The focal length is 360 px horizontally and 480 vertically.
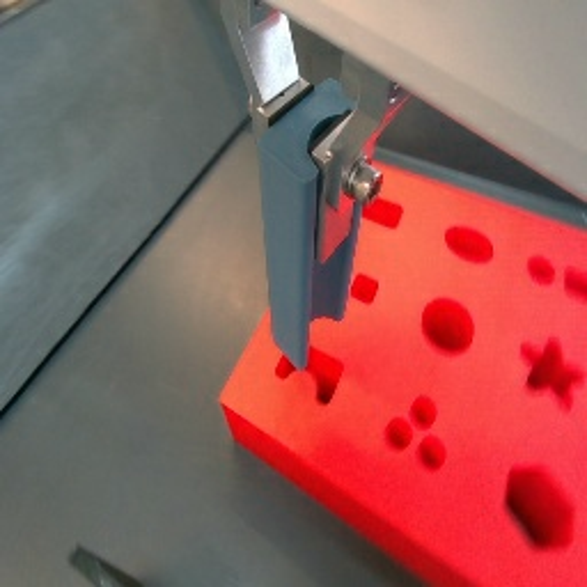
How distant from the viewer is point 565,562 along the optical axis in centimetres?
18.0

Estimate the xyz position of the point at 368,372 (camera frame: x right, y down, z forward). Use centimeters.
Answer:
(5.5, 4.0, 24.1)

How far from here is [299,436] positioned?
22.3 centimetres

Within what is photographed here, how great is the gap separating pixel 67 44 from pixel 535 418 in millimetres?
493

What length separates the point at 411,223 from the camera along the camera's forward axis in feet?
1.001

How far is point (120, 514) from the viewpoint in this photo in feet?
0.842

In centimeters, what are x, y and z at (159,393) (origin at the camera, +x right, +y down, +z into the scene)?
(-10.8, 6.4, 30.2)

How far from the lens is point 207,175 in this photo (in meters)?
0.444

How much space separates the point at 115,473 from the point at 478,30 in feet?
0.983

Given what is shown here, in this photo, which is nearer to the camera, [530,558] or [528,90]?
[528,90]

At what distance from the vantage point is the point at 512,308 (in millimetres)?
256

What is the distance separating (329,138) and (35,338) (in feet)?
1.054

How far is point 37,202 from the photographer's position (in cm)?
33.9

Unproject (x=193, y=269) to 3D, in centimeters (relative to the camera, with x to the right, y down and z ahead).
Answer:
(-9.6, -1.8, 36.8)

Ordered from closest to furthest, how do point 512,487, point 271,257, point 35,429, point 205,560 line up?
1. point 271,257
2. point 512,487
3. point 205,560
4. point 35,429

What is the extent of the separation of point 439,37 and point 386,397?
190 millimetres

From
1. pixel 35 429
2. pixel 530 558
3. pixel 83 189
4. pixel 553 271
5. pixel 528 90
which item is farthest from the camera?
pixel 83 189

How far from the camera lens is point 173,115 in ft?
1.418

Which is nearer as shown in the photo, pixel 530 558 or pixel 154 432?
pixel 530 558

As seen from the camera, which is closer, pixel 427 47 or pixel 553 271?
pixel 427 47

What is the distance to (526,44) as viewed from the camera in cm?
5.9

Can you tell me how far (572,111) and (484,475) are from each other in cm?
18.9

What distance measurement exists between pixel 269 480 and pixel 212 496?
4.2 cm
